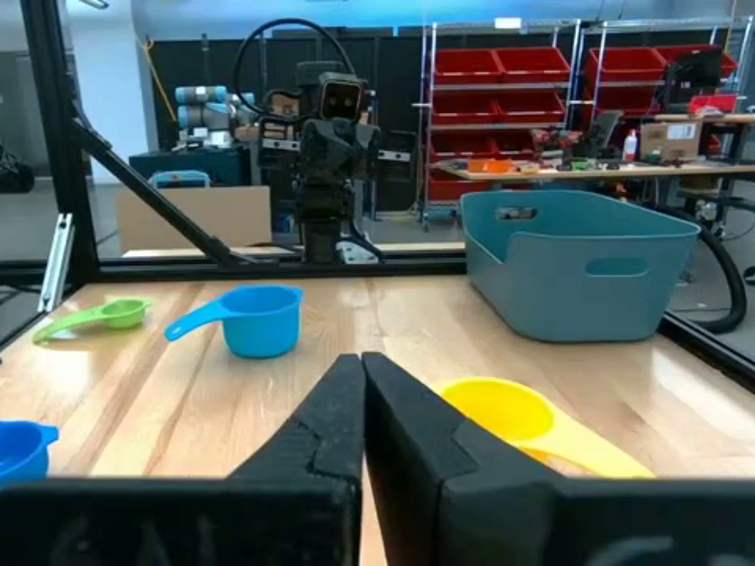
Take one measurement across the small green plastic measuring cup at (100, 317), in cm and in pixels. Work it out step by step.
Actual span: about 11.6 cm
Endpoints: (44, 327), (144, 310)
Span in the image = sqrt((144 - 44)^2 + (327 - 310)^2) = 101 px
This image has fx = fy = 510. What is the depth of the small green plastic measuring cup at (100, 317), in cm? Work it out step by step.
Depth = focal length * actual span / span in the image = 510 * 11.6 / 101 = 58.6 cm
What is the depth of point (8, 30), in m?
3.875
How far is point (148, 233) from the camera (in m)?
2.109
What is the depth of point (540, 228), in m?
0.713
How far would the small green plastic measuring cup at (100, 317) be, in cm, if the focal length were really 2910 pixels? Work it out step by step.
Depth = focal length * actual span / span in the image = 2910 * 11.6 / 101 = 334.2 cm
